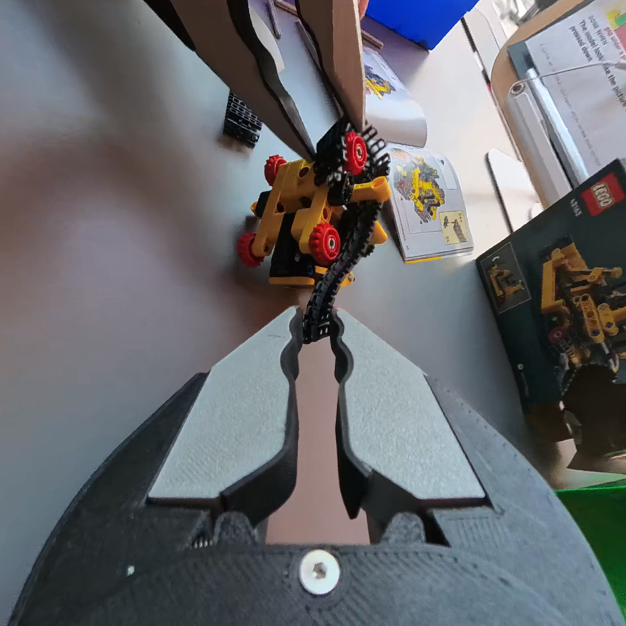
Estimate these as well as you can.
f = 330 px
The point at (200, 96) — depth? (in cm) 22.8 cm
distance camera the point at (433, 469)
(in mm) 66 mm
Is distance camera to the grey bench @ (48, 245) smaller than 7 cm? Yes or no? no
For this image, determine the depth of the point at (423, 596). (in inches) 1.7 in
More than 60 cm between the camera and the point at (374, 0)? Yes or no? no
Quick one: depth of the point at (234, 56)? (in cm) 15.1 cm
